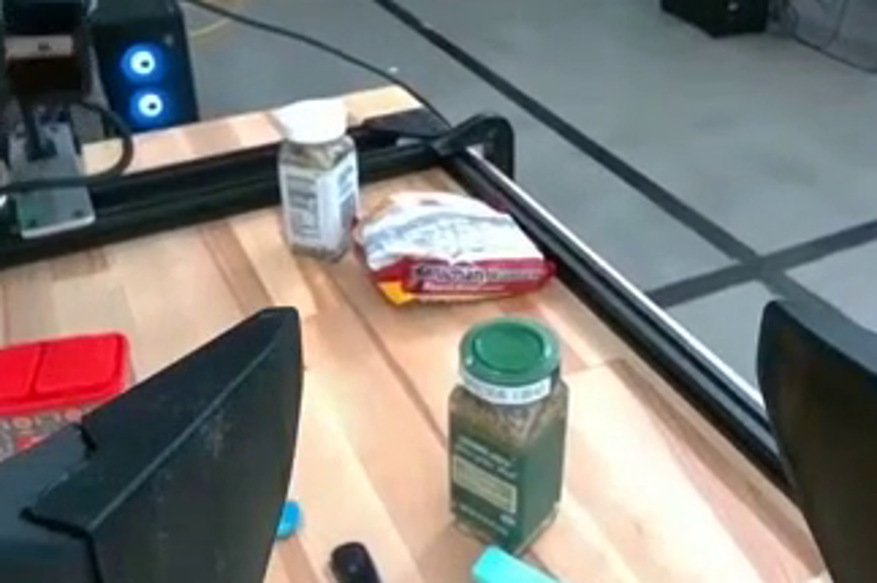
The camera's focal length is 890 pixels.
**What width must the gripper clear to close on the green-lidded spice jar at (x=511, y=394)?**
I'd estimate 53 millimetres.

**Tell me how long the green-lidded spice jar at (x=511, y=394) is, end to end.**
I make the green-lidded spice jar at (x=511, y=394) about 110 millimetres.

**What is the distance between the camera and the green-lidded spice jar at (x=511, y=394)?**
Depth: 373 millimetres.

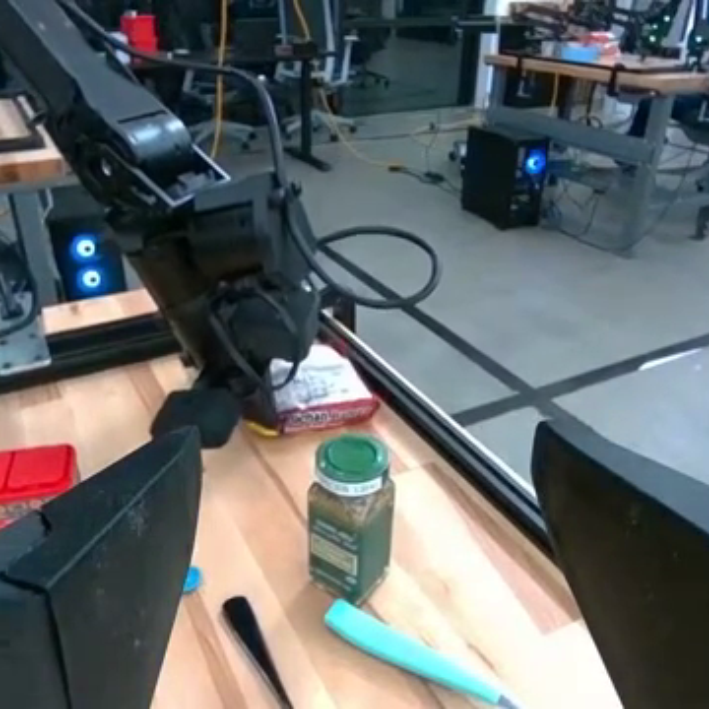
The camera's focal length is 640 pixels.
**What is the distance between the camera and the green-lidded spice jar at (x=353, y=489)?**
Depth: 372 millimetres.

